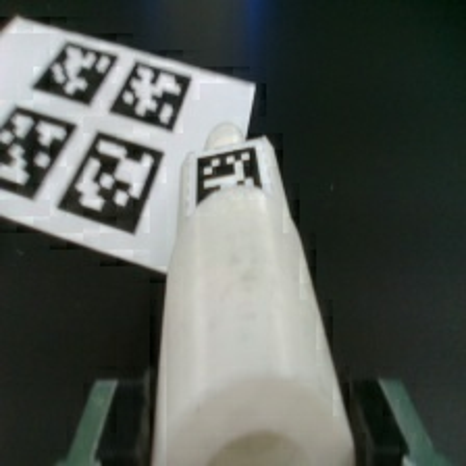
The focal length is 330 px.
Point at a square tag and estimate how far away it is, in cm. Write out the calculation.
Pixel: (113, 186)
Opposite edges: (80, 169), (148, 194)
Size in the image = √((148 - 80)² + (194 - 169)²) = 72 px
True size ≈ 3.9 cm
Distance from the camera = focal length · true size / size in the image = 330 · 3.9 / 72 = 17.9 cm
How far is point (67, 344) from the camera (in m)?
0.13
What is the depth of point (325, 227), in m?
0.17
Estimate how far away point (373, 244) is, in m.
0.17
